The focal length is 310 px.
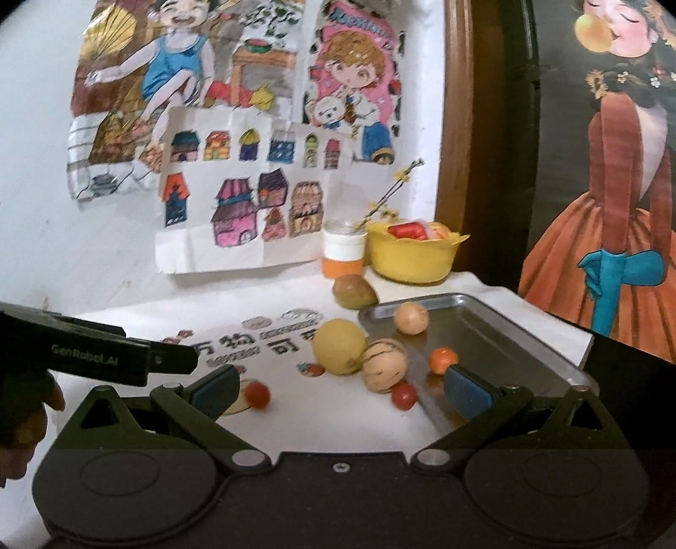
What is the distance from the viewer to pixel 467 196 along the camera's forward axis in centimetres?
66.0

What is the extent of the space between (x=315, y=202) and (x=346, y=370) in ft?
1.22

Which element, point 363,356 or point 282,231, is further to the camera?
point 282,231

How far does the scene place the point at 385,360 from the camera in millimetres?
286

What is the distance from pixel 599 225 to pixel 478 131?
392 mm

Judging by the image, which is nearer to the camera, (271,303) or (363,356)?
(363,356)

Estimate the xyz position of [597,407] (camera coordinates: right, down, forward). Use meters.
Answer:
(0.070, 0.032, 0.061)

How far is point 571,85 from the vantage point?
52.7cm

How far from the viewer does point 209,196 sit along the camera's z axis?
450mm

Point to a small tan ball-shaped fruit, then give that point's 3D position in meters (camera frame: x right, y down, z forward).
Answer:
[411,319], at (0.093, 0.037, 0.408)

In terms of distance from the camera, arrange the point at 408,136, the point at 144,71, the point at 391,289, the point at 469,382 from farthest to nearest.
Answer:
the point at 408,136
the point at 391,289
the point at 144,71
the point at 469,382

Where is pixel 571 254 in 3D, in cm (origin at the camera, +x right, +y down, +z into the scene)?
(60.8, -9.6, 66.4)

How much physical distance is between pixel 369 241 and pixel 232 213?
273 millimetres

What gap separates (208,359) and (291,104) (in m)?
0.44

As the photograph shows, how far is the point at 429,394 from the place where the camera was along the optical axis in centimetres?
28.6

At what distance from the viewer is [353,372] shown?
13.16 inches

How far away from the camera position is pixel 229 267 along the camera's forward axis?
0.51 meters

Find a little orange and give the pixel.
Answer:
(442, 360)

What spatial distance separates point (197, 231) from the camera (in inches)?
18.10
